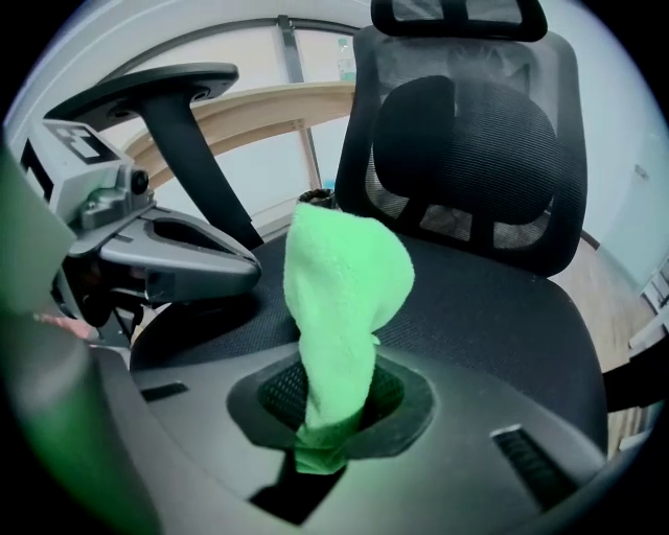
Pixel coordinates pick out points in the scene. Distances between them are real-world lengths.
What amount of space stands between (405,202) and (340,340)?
0.337 m

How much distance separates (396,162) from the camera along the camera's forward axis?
0.243 m

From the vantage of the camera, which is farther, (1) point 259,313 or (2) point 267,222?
(2) point 267,222

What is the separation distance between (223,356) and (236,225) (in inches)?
7.33

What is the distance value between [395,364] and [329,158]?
1.631 metres

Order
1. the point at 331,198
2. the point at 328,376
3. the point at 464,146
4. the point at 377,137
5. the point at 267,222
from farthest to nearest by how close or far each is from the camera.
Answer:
the point at 267,222
the point at 331,198
the point at 377,137
the point at 464,146
the point at 328,376

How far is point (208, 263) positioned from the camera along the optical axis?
83 millimetres

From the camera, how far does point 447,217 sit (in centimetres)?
28.9

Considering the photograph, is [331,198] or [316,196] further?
[316,196]

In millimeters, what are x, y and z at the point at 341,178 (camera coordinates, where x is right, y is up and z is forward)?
(12, 181, 309)

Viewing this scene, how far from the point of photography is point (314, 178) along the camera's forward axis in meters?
1.338

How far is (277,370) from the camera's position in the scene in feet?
0.210

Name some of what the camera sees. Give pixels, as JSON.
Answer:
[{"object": "mesh backrest", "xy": [470, 135]}]

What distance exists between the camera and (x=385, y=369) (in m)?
0.070

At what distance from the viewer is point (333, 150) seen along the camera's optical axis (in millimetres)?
1288

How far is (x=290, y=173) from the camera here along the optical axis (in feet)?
4.193

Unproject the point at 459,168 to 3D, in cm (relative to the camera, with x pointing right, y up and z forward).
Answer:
(19.9, 15.3, 19.1)

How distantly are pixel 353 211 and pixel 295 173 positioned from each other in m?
1.242
